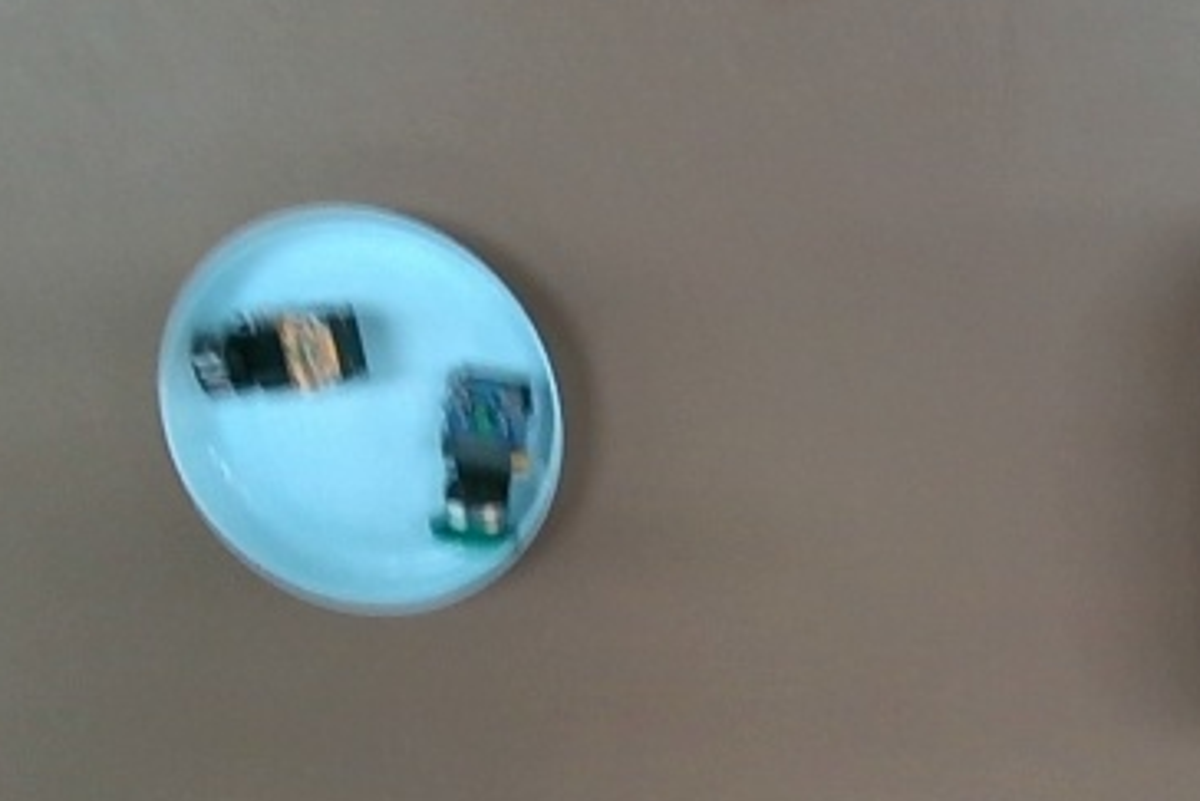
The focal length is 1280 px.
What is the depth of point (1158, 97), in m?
0.538
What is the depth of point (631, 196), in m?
0.561
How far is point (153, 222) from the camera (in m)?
0.576
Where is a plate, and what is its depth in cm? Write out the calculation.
Pixel: (318, 482)
Edge pixels: (360, 209), (360, 611)
Apparent size = 611 - 209 = 402 px
True size: about 18.7 cm
Distance from the camera = focal length * true size / apparent size = 1280 * 18.7 / 402 = 59.5 cm
